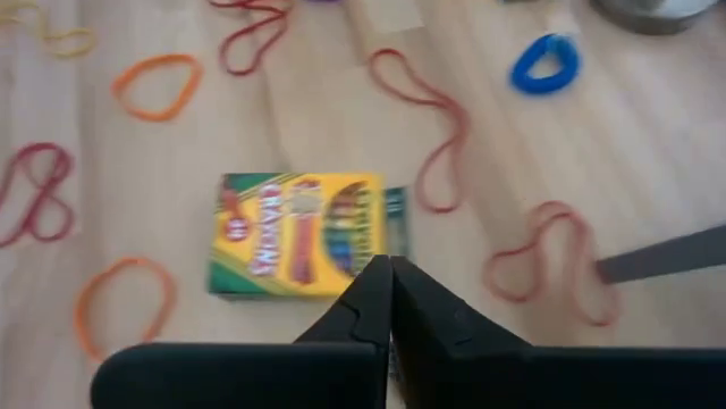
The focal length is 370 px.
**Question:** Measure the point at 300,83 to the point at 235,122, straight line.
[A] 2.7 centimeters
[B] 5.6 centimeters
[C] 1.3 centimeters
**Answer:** [B]

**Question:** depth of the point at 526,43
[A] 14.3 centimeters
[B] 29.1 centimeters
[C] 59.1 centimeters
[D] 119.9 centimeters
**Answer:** [B]

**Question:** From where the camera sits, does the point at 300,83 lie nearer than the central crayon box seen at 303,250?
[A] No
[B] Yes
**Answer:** [A]

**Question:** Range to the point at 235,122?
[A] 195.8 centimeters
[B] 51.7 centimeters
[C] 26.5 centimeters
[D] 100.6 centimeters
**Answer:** [C]

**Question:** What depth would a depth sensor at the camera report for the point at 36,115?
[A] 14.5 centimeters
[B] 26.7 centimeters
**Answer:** [B]

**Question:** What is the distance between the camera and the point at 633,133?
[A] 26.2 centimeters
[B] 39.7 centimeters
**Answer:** [A]

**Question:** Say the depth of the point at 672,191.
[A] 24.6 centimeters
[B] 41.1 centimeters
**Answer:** [A]

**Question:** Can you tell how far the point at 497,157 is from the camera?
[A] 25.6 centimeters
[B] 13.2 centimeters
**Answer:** [A]

